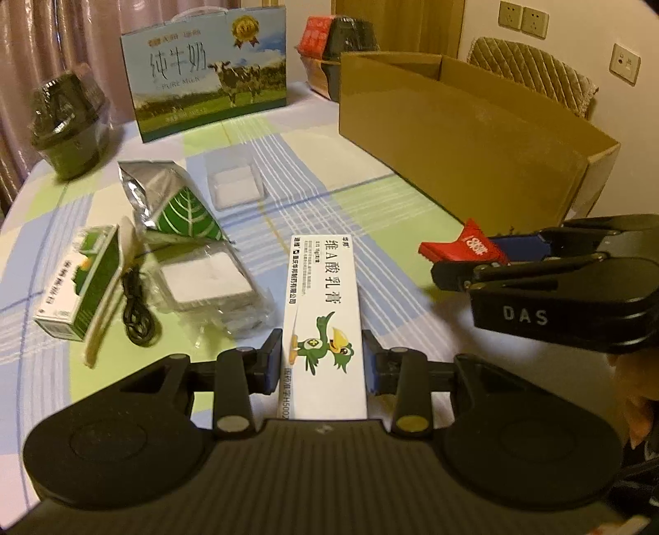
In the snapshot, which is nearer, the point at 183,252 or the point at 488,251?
the point at 488,251

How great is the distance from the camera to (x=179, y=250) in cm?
26.8

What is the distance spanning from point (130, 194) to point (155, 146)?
0.616 feet

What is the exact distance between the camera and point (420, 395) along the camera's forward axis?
0.072 m

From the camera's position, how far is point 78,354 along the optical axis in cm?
18.4

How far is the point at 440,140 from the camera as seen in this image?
0.275 m

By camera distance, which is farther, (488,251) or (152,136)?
(152,136)

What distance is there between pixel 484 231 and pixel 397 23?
728 millimetres

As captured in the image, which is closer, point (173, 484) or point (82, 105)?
point (173, 484)

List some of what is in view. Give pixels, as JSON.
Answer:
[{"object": "cream wall", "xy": [577, 37]}]

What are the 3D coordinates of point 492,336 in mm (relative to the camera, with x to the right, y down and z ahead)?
(131, 58, 207)

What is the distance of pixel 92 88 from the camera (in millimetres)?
347

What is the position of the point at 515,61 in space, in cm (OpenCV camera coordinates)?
(54.3, -56.7, 60.3)

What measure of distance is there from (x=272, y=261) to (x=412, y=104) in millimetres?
217

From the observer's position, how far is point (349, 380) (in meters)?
0.125

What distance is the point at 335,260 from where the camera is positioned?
0.174 meters

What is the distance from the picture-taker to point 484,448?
4.7cm

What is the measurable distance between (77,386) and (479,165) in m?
0.388
